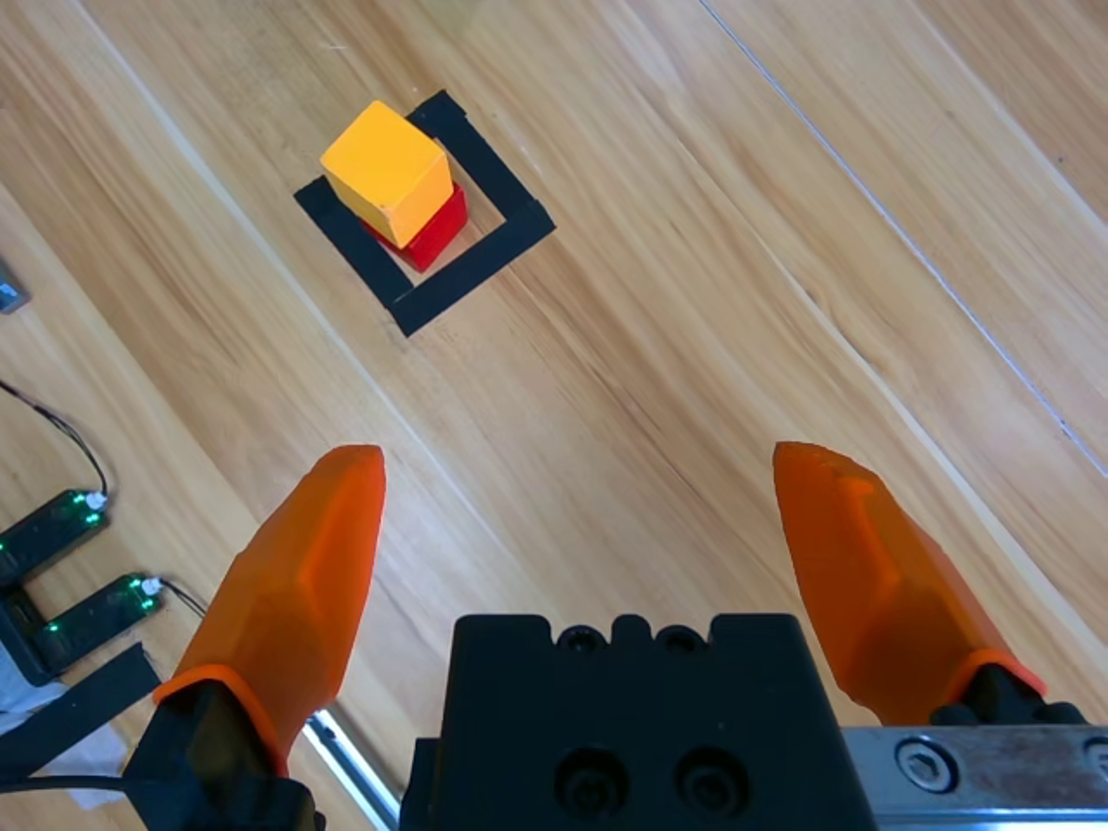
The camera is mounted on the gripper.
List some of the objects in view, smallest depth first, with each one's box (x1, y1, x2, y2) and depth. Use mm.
yellow cube: [320, 100, 454, 248]; 288 mm
black electronic device: [0, 573, 161, 686]; 325 mm
black electronic device: [0, 490, 109, 590]; 331 mm
red cube: [362, 182, 467, 272]; 343 mm
black electronic device: [0, 260, 29, 313]; 345 mm

